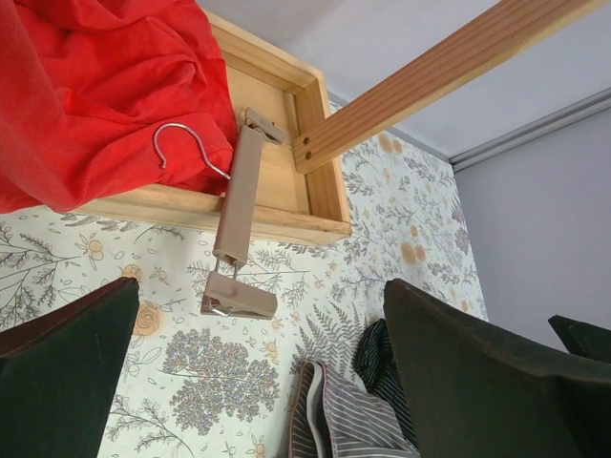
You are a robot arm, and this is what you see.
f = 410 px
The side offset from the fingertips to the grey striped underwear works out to 0.08 metres to the right.
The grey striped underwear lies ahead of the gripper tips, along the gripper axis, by 0.04 metres.
